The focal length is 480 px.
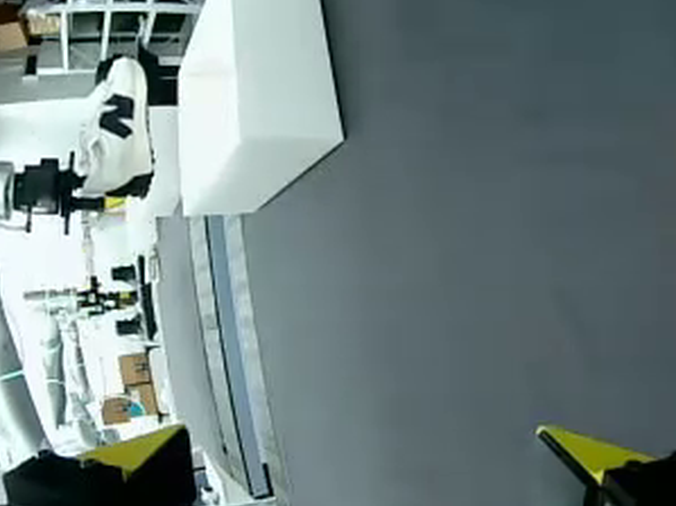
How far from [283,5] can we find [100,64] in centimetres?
441.7

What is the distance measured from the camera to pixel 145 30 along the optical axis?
158.29 inches

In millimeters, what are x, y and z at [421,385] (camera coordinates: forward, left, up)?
(501, -91, -145)

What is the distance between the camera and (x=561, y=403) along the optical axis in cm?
33.7

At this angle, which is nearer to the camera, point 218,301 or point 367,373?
point 367,373

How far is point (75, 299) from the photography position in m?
1.557

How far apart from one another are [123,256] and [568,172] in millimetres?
4237

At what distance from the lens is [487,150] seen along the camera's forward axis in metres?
0.392

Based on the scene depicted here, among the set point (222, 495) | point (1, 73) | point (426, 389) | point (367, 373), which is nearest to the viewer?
point (426, 389)

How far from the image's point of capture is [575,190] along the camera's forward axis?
31.7 centimetres

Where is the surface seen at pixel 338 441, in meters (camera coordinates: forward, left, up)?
(0.699, 0.002, -0.293)

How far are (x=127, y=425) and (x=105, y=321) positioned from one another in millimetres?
1001

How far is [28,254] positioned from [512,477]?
4.904 metres

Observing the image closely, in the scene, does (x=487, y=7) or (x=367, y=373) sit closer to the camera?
(x=487, y=7)

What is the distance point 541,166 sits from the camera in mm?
343

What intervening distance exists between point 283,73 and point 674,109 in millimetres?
458

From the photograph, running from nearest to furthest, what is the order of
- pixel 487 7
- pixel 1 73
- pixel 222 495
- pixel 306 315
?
1. pixel 487 7
2. pixel 306 315
3. pixel 222 495
4. pixel 1 73

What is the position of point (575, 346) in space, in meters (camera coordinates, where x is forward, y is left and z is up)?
(0.326, -0.181, -0.072)

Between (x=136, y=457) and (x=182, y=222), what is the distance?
1695 millimetres

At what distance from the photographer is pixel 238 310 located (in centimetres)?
108.5

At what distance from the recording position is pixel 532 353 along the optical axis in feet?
1.193

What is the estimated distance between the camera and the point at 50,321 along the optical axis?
1488 millimetres

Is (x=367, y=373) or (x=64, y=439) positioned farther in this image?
(x=64, y=439)
